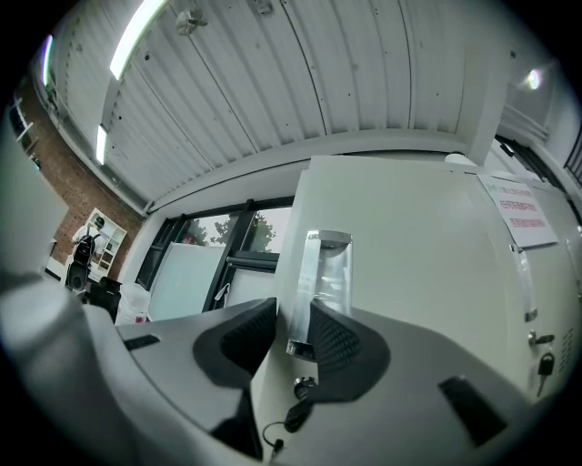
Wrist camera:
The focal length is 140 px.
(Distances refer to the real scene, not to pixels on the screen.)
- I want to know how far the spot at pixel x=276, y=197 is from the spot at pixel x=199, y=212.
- 1518 mm
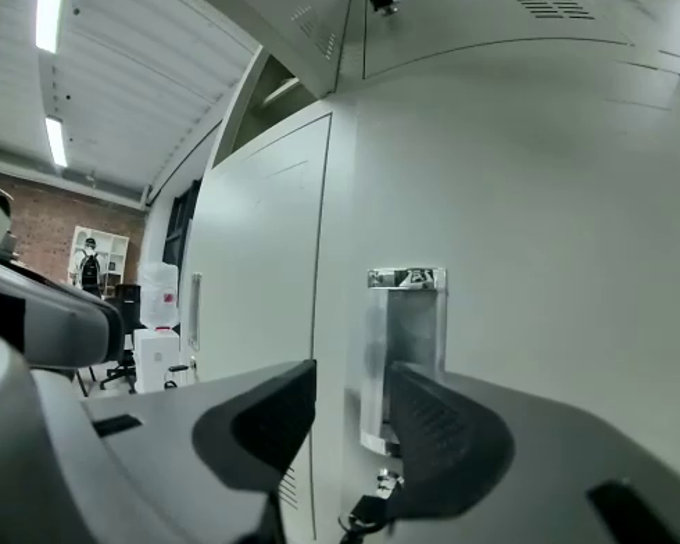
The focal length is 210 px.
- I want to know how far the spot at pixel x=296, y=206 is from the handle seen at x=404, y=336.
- 132 mm
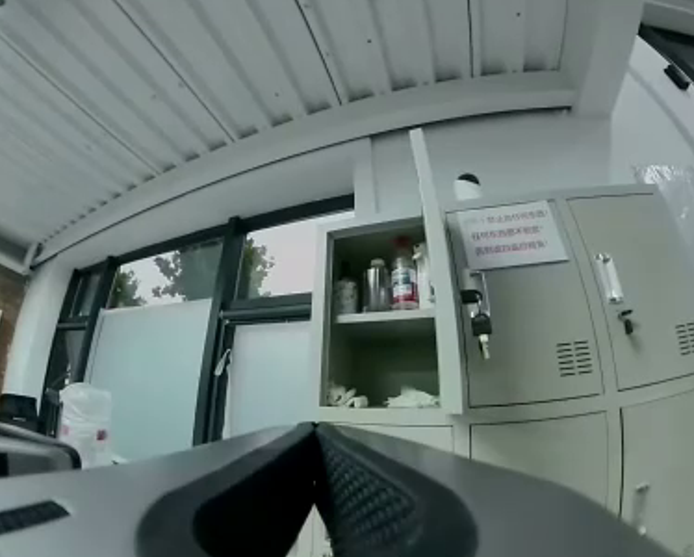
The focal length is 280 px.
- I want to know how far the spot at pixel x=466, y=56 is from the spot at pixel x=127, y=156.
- 2282 mm
